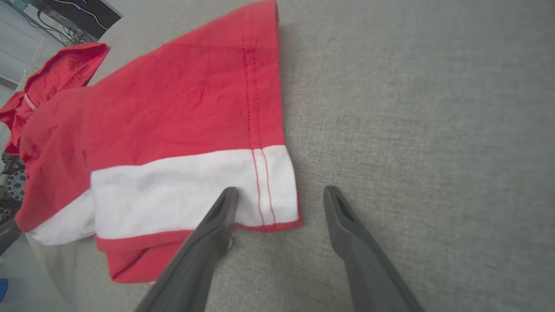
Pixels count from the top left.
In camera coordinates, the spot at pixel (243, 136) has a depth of eleven centimetres.
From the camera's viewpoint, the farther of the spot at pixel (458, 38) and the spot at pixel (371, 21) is the spot at pixel (371, 21).
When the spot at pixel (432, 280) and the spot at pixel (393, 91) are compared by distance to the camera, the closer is the spot at pixel (432, 280).
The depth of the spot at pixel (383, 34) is eleven centimetres.
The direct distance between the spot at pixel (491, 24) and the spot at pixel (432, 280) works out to eleven centimetres.
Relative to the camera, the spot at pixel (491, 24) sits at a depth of nine centimetres.
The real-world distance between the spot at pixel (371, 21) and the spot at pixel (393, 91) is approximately five centimetres.
